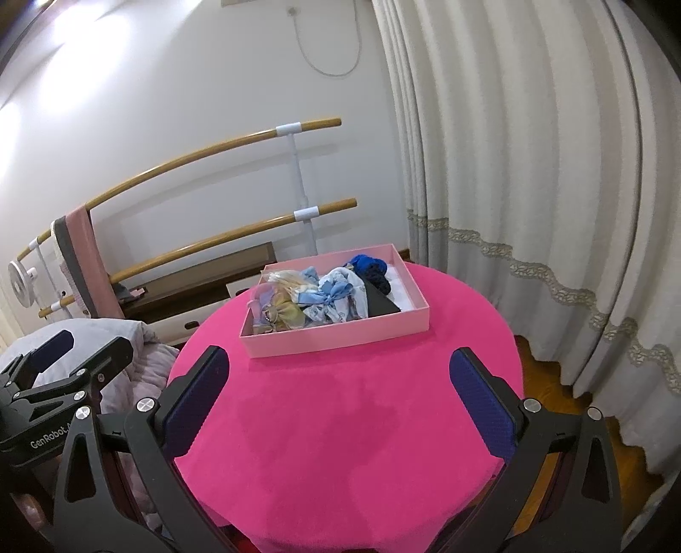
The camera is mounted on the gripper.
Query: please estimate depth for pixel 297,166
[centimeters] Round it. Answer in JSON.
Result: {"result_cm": 127}
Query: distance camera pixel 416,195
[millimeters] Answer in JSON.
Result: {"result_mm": 1473}
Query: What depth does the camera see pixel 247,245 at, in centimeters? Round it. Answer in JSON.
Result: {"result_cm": 162}
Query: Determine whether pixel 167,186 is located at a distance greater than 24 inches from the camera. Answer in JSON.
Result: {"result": true}
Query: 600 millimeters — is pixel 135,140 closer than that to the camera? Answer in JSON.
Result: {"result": false}
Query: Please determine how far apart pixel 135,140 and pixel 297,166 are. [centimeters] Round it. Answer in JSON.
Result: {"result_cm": 103}
